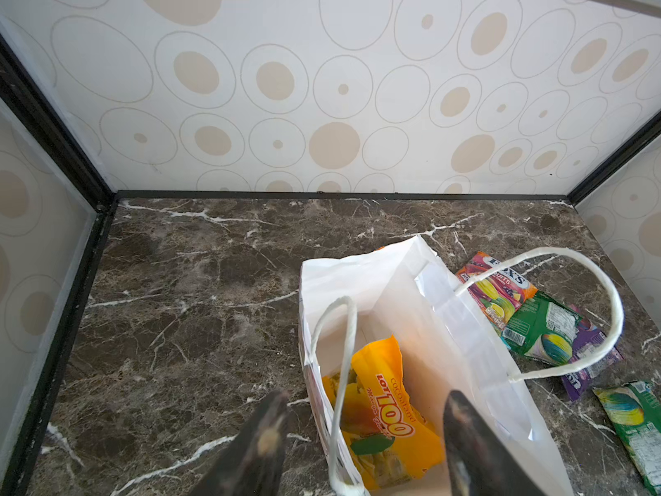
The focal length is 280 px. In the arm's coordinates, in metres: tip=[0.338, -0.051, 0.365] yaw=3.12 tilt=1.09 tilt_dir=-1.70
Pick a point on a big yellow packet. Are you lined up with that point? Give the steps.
Big yellow packet: at (394, 443)
Where the gripper would land if lowered vertically: (331, 430)
Gap right in the picture: about 0.086 m
Gap up in the picture: about -0.001 m
Picture right, in the arm's axes = (cos(yaw), sin(yaw)) = (cos(3.12), sin(3.12)) = (-1.000, 0.022)
Picture up, in the arm's axes = (-sin(yaw), cos(yaw)) = (-0.022, -1.000)
Move = gap right * picture right + gap up * picture up = 0.086 * (-1.000, 0.022) + (-0.001) * (-0.022, -1.000) = (-0.086, 0.003) m
Goal = tip + move = (0.338, -0.051) + (-0.086, 0.003) = (0.252, -0.048) m
Distance to move = sqrt((-0.086)^2 + 0.003^2) = 0.086 m
Lined up (within 0.02 m)? 0.086 >= 0.02, so no
